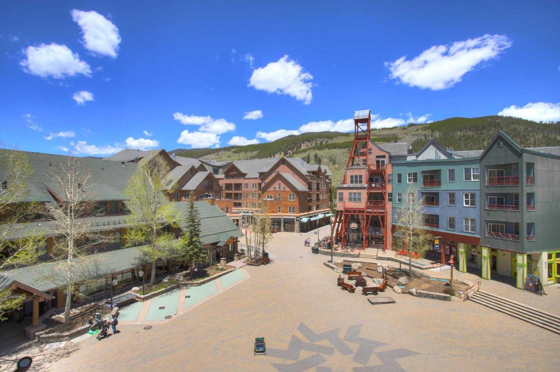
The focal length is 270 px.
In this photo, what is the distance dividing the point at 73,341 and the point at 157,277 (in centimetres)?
1074

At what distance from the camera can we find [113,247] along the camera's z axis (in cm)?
2491

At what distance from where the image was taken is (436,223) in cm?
3186

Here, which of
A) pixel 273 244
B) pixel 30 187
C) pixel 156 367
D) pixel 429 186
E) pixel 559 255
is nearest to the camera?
pixel 156 367

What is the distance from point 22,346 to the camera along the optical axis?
1582cm

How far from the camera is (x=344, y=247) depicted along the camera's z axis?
38.4m

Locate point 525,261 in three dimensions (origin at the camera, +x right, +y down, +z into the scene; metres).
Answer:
(21.27, 6.52, 23.27)

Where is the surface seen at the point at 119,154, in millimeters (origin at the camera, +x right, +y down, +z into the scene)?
(-36362, -7190, 61062)

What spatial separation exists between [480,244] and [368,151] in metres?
19.1

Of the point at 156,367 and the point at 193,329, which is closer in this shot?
the point at 156,367

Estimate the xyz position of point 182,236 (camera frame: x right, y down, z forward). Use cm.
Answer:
(-1065, 549, 2942)

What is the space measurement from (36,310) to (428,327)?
1000 inches

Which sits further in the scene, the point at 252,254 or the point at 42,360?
the point at 252,254

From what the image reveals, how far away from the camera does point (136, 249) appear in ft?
84.4

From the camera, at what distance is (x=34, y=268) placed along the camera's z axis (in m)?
18.7

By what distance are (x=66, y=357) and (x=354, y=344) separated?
15.9 m

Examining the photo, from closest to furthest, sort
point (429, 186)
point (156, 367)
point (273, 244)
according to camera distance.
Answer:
1. point (156, 367)
2. point (429, 186)
3. point (273, 244)

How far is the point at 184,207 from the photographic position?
113 feet

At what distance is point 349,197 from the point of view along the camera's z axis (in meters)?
39.3

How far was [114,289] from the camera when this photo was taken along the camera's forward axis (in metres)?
23.4

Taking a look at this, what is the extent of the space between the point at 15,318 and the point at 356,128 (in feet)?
140

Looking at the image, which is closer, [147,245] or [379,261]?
[147,245]

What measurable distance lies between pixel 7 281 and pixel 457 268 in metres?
38.6
